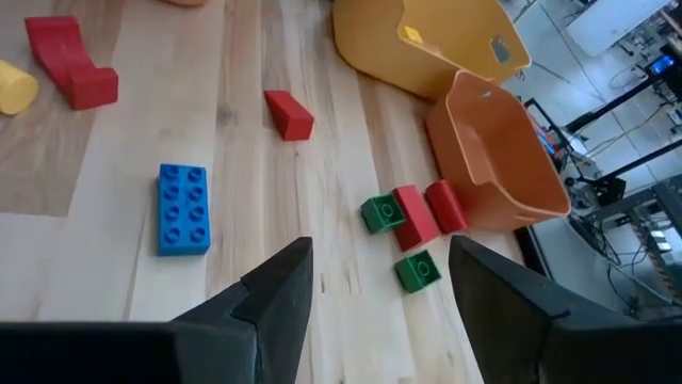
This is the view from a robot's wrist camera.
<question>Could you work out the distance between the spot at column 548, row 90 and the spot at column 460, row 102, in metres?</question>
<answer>3.62 m.</answer>
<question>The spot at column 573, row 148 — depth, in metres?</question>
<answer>2.86 m.</answer>
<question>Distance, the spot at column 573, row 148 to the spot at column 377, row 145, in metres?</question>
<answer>3.08 m.</answer>
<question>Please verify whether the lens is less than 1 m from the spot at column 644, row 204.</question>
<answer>No.</answer>
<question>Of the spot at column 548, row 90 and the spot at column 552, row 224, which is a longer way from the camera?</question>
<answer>The spot at column 548, row 90.</answer>
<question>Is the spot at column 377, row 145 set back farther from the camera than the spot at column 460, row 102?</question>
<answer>No.</answer>
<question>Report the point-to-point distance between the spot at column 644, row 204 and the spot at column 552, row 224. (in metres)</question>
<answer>0.74 m.</answer>
